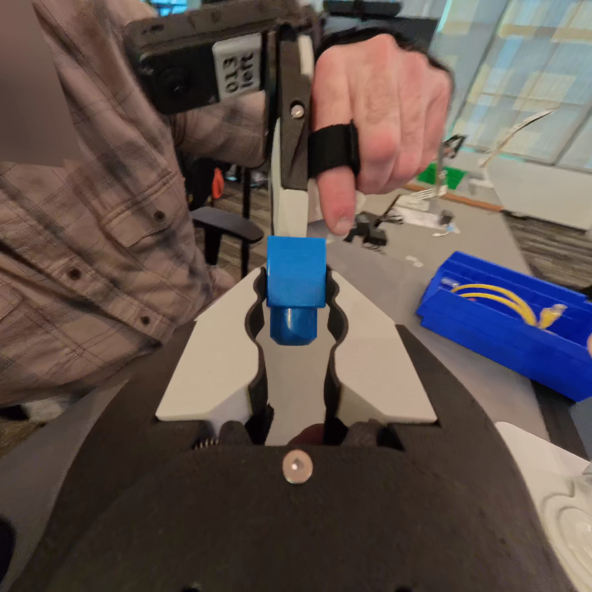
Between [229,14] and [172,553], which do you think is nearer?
[172,553]

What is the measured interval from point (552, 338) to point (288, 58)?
0.511 metres

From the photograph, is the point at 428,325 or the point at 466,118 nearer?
the point at 428,325

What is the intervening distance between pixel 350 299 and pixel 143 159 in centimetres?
32.6

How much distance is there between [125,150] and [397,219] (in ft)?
3.644

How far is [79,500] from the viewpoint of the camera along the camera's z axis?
48mm

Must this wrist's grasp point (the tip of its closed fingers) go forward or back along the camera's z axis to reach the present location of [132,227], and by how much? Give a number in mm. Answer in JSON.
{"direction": "forward", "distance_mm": 150}

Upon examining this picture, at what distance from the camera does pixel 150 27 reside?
0.138m

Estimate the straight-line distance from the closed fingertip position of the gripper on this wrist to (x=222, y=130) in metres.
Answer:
0.314

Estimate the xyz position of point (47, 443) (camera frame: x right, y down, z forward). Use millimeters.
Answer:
(-271, 161, 271)

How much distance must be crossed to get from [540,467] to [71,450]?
561 millimetres

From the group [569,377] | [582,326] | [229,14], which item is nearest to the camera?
[229,14]

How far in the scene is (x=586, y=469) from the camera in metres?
0.297

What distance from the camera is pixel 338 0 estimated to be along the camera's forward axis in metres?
2.658

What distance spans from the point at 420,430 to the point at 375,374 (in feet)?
0.058

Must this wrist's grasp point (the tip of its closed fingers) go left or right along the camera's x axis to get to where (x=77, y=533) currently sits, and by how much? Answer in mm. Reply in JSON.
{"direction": "left", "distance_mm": 39}

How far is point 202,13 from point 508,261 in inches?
48.01

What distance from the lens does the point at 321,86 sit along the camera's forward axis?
13.8cm

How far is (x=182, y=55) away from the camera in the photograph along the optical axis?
0.143 meters

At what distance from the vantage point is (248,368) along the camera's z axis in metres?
0.075

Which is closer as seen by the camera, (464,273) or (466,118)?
(464,273)

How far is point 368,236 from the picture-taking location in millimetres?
929

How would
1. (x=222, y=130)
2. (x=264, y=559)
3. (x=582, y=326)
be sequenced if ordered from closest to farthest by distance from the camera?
1. (x=264, y=559)
2. (x=222, y=130)
3. (x=582, y=326)

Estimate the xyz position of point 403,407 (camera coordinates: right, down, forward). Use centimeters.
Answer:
(2.8, 2.9, 6.5)

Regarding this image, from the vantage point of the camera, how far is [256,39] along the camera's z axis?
0.499 feet

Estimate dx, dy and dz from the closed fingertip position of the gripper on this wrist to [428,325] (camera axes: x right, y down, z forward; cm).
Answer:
(26.6, 7.4, 34.8)

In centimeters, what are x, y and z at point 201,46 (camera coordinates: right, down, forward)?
(-5.4, -14.4, 14.3)
